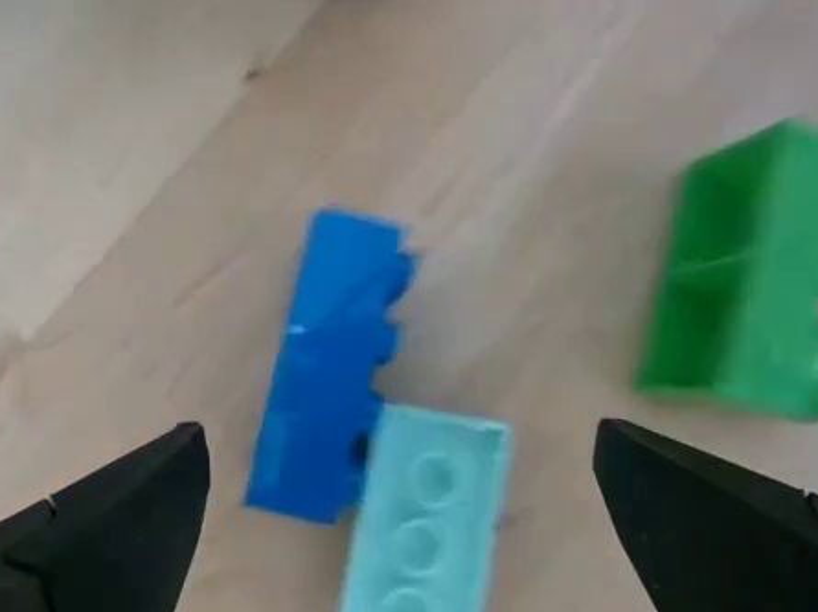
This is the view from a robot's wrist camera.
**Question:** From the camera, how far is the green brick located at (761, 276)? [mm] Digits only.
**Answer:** 126

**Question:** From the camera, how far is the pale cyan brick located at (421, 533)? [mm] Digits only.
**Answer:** 143

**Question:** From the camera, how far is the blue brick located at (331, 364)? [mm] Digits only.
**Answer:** 125

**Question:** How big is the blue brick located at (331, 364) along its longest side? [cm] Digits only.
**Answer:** 6.7

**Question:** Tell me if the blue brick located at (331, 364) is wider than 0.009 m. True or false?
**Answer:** true

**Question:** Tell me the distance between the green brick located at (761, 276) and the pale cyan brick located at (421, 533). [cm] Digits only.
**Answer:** 9.4

